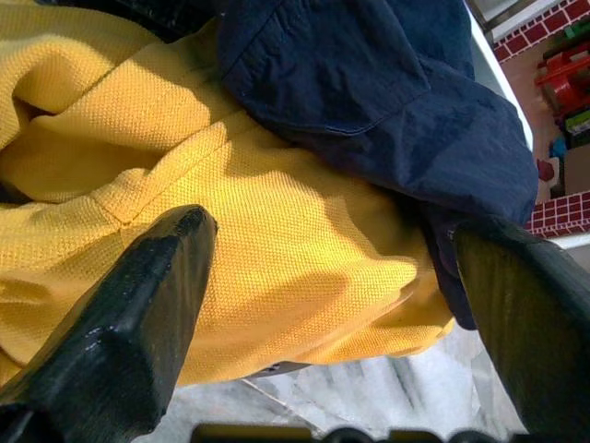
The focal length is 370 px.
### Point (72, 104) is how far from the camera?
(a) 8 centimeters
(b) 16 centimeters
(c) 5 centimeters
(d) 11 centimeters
d

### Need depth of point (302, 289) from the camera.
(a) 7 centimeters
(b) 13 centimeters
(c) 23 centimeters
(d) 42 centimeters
b

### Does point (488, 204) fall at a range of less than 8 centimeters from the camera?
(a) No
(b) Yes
a

